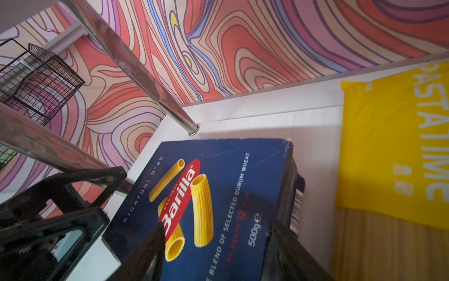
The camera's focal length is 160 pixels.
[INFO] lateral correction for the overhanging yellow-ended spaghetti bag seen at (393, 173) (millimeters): 132 to the right
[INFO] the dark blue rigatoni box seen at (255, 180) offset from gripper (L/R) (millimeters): 32 to the right
